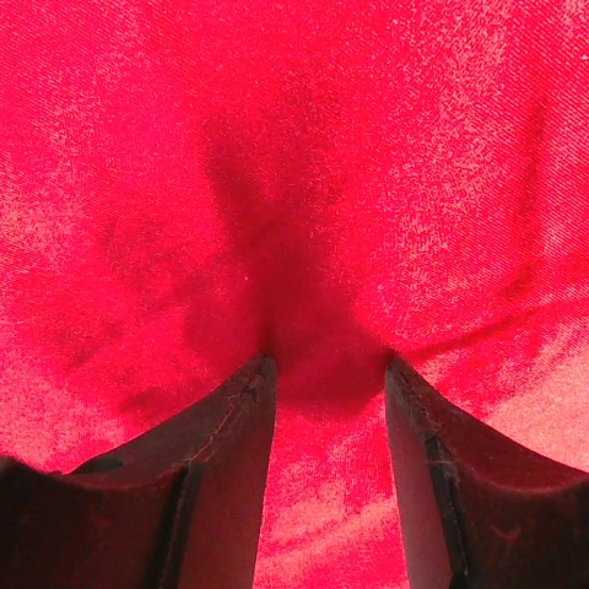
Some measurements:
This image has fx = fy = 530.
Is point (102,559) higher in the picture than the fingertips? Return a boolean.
false
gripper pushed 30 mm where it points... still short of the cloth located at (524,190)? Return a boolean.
false
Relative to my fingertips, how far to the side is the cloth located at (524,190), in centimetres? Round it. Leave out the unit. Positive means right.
+4
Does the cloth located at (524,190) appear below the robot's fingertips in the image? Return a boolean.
false
